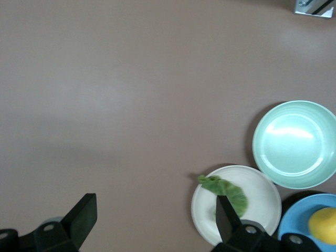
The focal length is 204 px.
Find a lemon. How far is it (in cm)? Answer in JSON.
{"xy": [324, 223], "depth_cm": 41.6}
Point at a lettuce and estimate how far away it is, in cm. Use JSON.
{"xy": [226, 190], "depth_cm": 45.5}
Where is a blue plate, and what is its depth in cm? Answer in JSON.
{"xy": [299, 220], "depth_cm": 46.1}
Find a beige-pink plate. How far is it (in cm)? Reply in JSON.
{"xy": [262, 210], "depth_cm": 46.8}
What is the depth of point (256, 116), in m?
0.476
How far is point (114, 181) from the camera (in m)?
0.496
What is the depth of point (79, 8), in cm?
49.1
